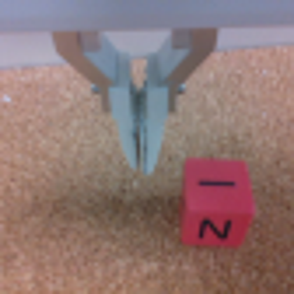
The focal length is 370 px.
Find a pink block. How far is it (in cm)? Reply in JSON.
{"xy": [218, 208], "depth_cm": 18.6}
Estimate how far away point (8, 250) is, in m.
0.204
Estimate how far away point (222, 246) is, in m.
0.209
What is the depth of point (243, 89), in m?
0.301
